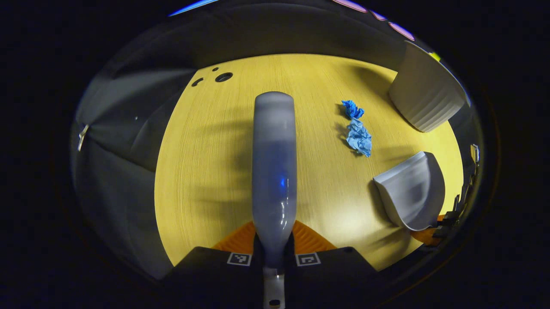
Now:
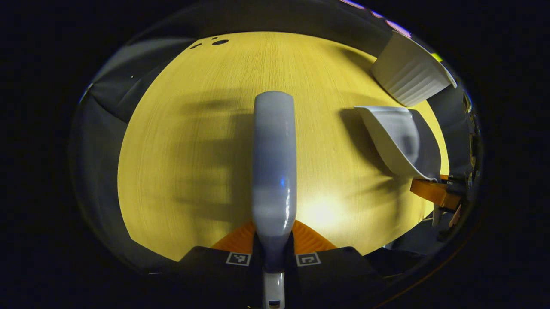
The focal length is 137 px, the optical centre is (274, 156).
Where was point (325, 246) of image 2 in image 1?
on the gripper
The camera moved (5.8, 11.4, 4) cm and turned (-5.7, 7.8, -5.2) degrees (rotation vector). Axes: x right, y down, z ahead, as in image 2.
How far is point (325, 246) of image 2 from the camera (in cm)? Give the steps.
Same point in image 1: it moves with the camera, so can't triangulate
Depth ≈ 7.8 cm
